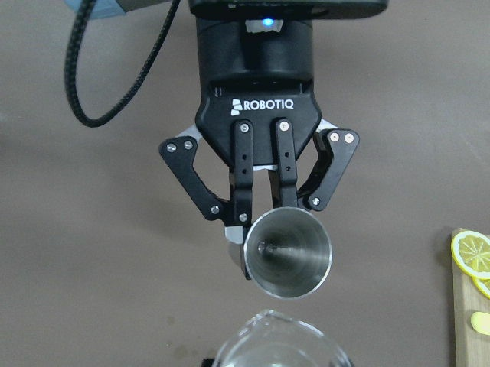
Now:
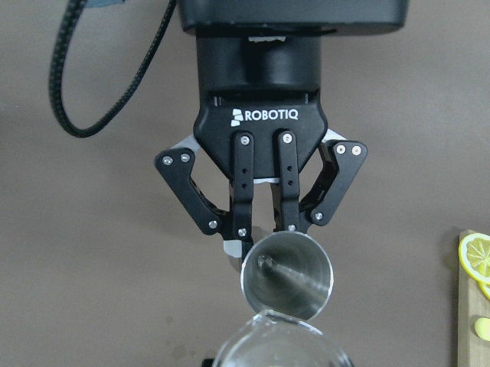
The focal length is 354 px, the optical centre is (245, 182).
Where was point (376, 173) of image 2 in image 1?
[368, 176]
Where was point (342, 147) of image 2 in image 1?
[336, 135]
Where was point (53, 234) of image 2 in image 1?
[54, 238]
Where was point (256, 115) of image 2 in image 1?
[255, 104]
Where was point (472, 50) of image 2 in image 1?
[454, 61]
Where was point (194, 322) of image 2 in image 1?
[194, 322]
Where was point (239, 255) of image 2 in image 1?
[240, 241]
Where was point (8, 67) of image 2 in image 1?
[11, 80]
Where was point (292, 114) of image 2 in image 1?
[288, 104]
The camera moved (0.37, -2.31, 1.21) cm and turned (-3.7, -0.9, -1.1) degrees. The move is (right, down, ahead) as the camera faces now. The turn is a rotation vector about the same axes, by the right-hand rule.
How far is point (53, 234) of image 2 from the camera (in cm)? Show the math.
In image 1: (54, 238)
Lens distortion: small
With the camera's turn undone = (54, 238) rotated by (3.7, 0.9, 1.1) degrees = (62, 211)
Disparity in y = 211 - 234 = -23 px
Pixels from centre = 211 - 182 = 29 px
Depth = (focal length * move down - pixels from centre * move ahead) / disparity = (354 * (-2.31) - 29 * 1.21) / (-23) = (-817.74 - 35.09) / (-23) = -852.83 / (-23) = 37.1 cm
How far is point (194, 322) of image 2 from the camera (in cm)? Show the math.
In image 1: (194, 322)
Lens distortion: small
With the camera's turn undone = (194, 322) rotated by (3.7, 0.9, 1.1) degrees = (198, 295)
Disparity in y = 295 - 322 = -27 px
Pixels from centre = 295 - 182 = 113 px
Depth = (focal length * move down - pixels from centre * move ahead) / disparity = (354 * (-2.31) - 113 * 1.21) / (-27) = (-817.74 - 136.73) / (-27) = -954.47 / (-27) = 35.4 cm
